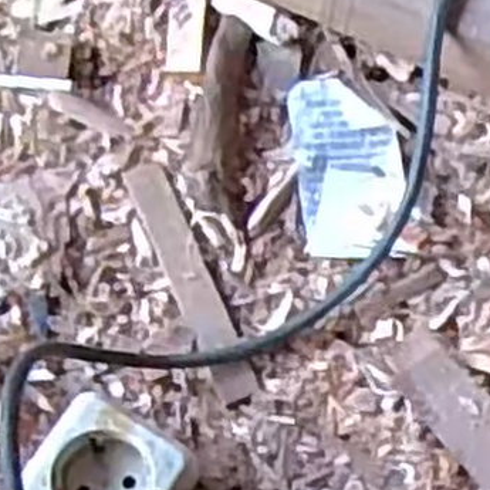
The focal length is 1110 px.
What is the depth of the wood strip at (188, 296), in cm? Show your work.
Endpoints: (137, 164), (243, 401)
Physical size ≈ 11.5 cm
Apparent size = sqrt((243 - 137)^2 + (401 - 164)^2) = 260 px
Distance from the camera = focal length * physical size / apparent size = 1110 * 11.5 / 260 = 49.1 cm
